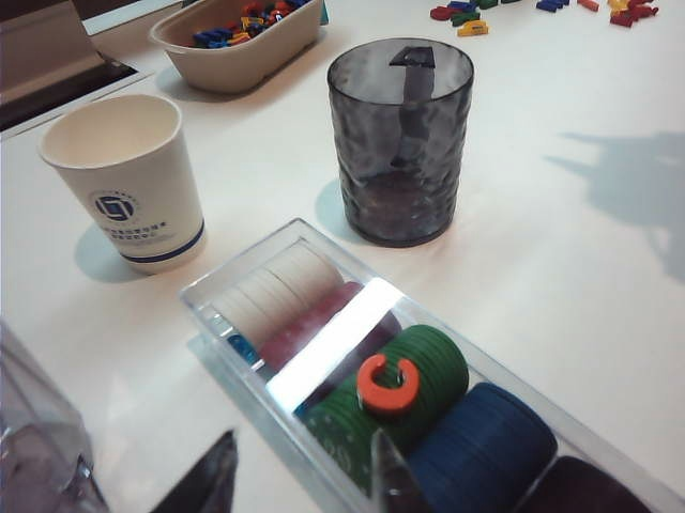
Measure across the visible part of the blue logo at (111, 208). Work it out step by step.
True size ~ 1.8 cm
Edge pixels: (96, 208), (132, 208)
Apparent size = 132 - 96 = 36 px
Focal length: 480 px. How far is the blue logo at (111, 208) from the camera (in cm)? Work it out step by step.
Distance = focal length * true size / apparent size = 480 * 1.8 / 36 = 24.0 cm
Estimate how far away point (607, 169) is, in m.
0.34
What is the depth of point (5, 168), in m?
0.39
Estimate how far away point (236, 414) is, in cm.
23.0
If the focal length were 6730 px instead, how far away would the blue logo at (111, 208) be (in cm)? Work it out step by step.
Distance = focal length * true size / apparent size = 6730 * 1.8 / 36 = 336.5 cm
